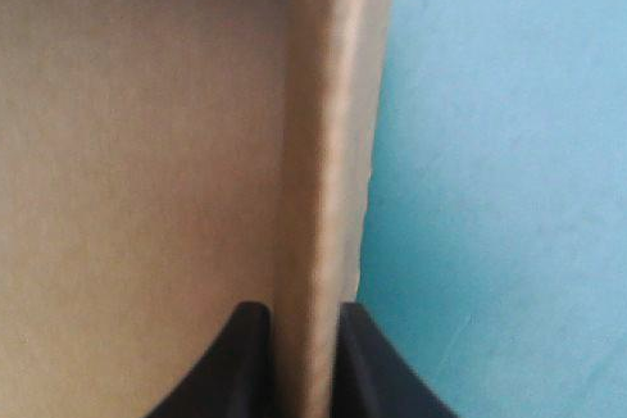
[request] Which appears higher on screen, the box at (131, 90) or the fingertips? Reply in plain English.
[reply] In the frame, the box at (131, 90) appears higher than the fingertips.
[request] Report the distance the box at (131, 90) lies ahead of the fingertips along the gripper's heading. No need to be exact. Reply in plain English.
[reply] The forward offset of the box at (131, 90) from the gripper's fingertips along the gripper's axis is 9 centimetres.
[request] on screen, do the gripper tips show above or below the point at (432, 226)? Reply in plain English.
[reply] The gripper tips appear below the point at (432, 226) in the image.
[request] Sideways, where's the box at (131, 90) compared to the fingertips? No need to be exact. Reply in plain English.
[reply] Taken left-right from the claw, the box at (131, 90) is located 5 centimetres to the left.
